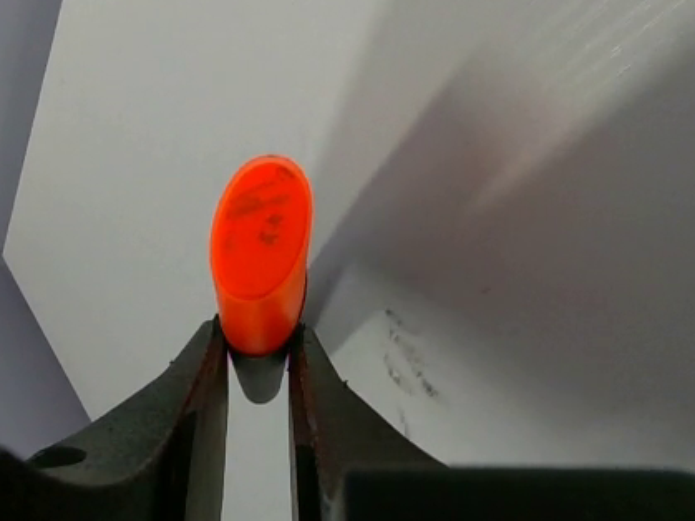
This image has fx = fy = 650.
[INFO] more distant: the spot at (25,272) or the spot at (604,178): The spot at (25,272).
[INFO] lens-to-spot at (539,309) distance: 0.138m.
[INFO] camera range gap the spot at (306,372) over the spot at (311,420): 0.020m.
